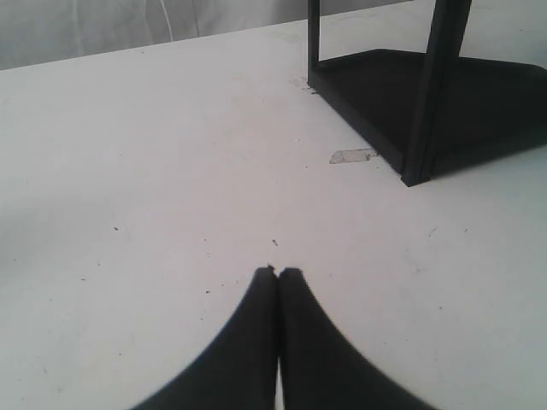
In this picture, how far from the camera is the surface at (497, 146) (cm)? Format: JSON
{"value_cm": 42.6}

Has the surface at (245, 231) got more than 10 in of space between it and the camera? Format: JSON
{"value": true}

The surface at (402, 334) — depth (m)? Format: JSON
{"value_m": 0.280}

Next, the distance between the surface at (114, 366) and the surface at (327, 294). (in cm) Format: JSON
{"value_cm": 15.2}

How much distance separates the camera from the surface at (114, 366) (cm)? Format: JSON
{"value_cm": 27.4}

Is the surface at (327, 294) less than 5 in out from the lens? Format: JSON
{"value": false}

